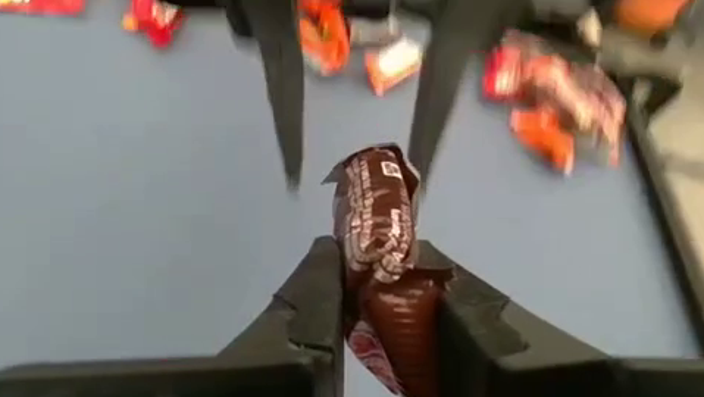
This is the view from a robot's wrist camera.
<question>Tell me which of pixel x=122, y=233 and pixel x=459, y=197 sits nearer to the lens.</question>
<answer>pixel x=122, y=233</answer>
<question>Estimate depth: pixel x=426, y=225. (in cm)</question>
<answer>40.0 cm</answer>
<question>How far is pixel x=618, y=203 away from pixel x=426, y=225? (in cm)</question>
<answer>23.7 cm</answer>
